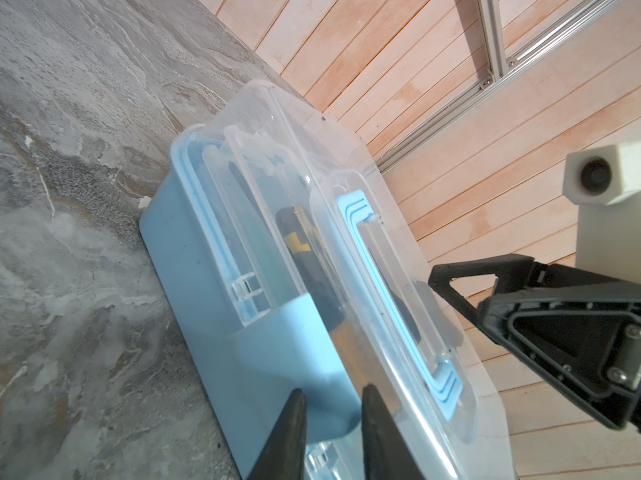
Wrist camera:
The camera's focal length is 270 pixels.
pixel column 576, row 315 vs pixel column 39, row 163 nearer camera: Pixel column 576, row 315.
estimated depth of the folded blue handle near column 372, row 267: 5.1 inches.
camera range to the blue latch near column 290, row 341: 4.1 inches.
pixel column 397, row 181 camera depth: 33.5 inches.
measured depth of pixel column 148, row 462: 5.4 inches.
